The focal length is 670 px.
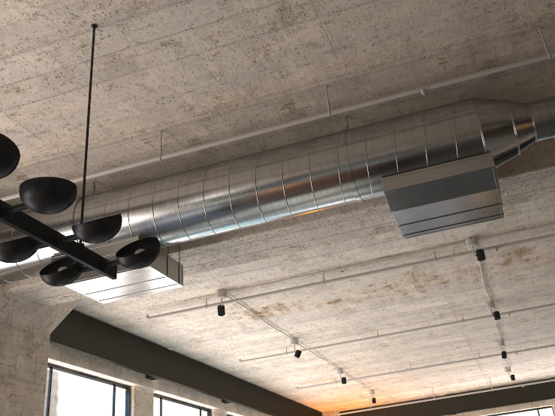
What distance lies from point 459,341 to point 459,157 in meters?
6.69

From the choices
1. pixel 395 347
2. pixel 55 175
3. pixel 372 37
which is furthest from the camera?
pixel 395 347

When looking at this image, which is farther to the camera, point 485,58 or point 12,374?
point 12,374

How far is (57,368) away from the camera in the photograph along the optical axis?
23.0 ft

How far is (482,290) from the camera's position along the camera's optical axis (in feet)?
25.3

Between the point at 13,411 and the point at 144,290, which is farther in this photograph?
the point at 13,411

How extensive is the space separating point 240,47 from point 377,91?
3.20 ft

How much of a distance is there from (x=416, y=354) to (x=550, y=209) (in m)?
5.18

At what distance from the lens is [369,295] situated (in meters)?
7.51

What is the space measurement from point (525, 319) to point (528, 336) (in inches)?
44.1

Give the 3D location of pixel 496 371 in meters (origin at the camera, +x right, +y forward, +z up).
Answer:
(4.09, 12.36, -3.04)

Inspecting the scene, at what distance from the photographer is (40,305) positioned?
230 inches

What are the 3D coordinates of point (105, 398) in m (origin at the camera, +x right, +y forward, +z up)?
(-1.93, 7.72, -2.13)

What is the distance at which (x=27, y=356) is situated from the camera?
568 cm

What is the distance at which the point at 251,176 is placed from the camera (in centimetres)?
421

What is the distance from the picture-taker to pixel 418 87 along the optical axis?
3.83 metres

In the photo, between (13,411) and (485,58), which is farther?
(13,411)

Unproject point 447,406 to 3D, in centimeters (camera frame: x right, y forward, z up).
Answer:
(358, 1406, -418)

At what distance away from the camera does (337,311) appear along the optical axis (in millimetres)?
7945

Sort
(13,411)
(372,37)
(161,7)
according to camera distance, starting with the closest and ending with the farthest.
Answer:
1. (161,7)
2. (372,37)
3. (13,411)

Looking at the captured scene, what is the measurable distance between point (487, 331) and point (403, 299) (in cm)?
244

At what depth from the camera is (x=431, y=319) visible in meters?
8.68

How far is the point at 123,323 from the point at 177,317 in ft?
1.99
